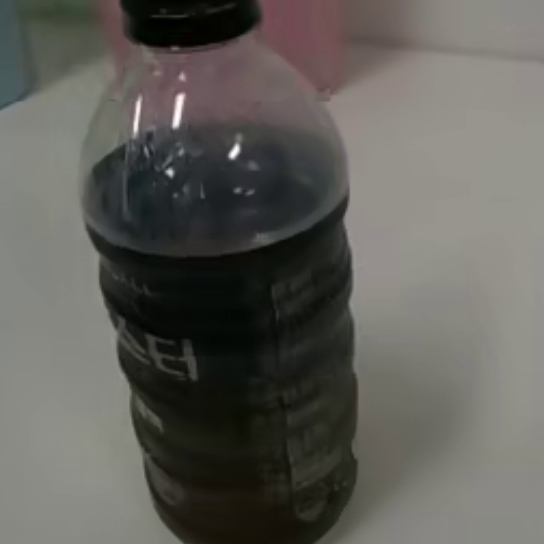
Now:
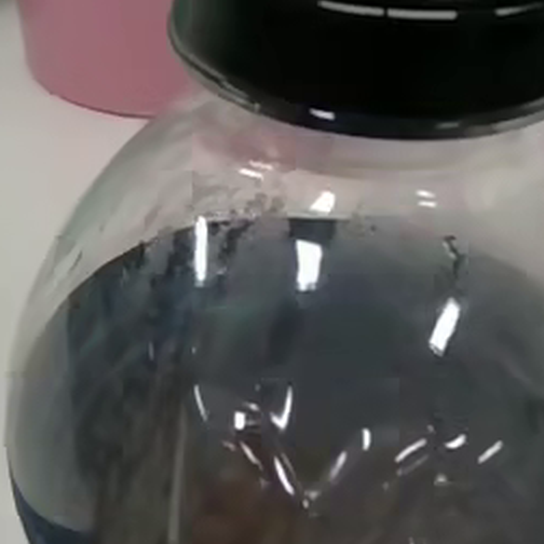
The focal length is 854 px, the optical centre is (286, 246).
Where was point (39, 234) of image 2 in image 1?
hidden
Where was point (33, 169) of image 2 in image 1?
hidden
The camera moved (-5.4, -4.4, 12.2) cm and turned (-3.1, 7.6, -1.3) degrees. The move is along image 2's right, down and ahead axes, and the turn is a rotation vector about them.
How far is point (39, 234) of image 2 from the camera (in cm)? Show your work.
In image 1: hidden, so can't triangulate
Depth ≈ 30.5 cm
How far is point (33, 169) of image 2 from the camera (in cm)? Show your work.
In image 1: hidden, so can't triangulate
Depth ≈ 34.0 cm
